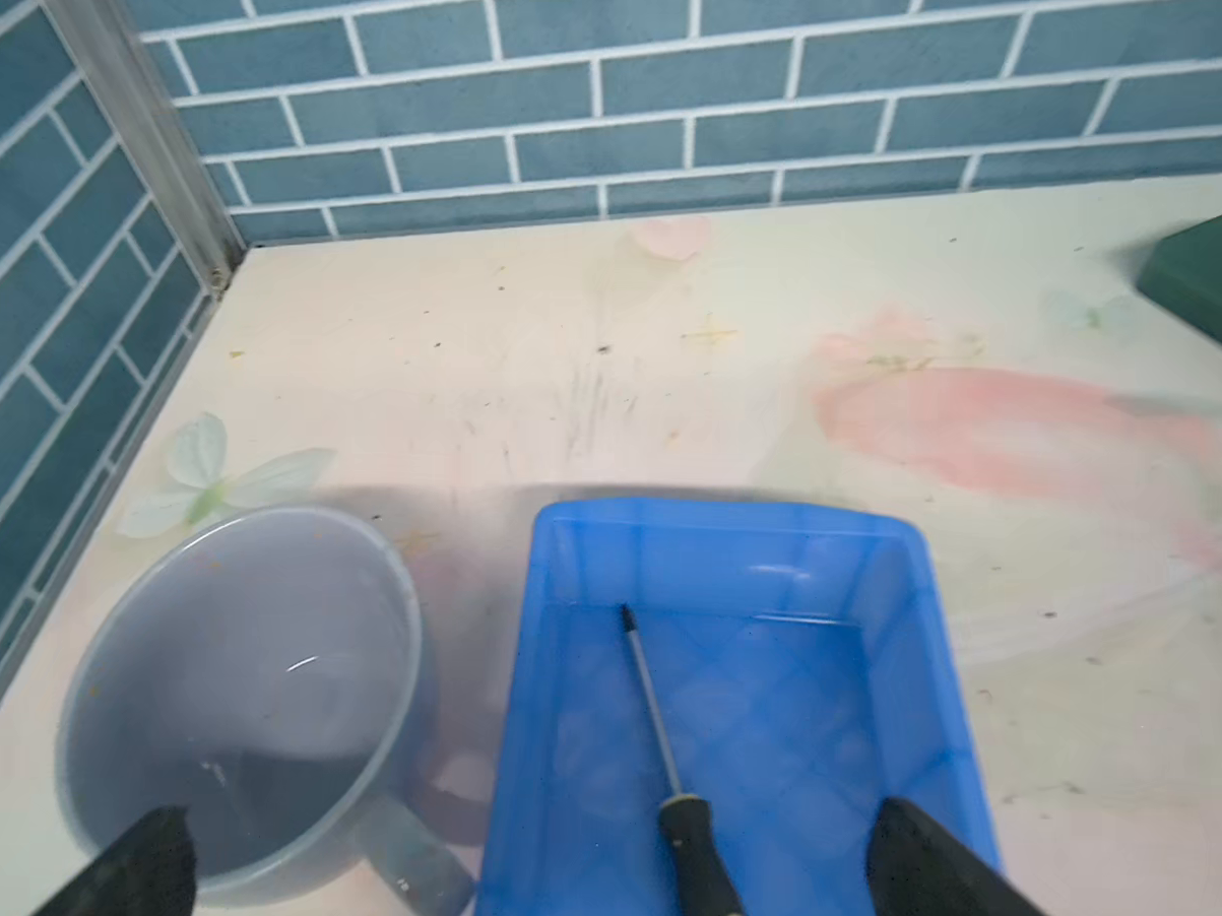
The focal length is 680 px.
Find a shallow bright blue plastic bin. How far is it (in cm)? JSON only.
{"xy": [783, 597], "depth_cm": 26.9}
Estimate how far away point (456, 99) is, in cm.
46.2
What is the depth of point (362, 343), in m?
0.433
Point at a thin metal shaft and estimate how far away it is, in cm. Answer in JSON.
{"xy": [621, 605], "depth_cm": 28.7}
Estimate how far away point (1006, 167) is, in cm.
45.8
